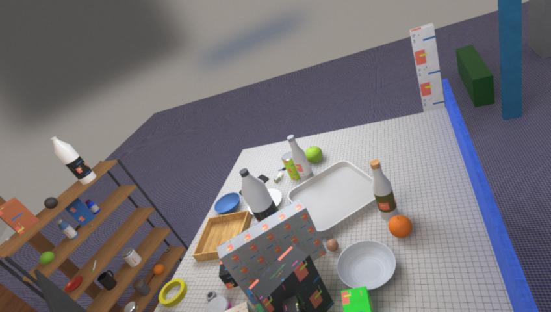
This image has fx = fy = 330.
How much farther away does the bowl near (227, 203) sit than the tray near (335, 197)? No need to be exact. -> approx. 24 centimetres
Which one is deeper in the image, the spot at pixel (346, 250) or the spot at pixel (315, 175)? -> the spot at pixel (315, 175)
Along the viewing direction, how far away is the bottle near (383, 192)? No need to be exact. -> approx. 103 centimetres
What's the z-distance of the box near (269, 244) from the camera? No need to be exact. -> approx. 99 centimetres
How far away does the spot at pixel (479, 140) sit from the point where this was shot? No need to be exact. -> approx. 253 centimetres
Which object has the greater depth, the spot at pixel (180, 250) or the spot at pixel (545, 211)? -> the spot at pixel (180, 250)
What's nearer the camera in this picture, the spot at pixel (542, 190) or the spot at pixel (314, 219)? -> the spot at pixel (314, 219)
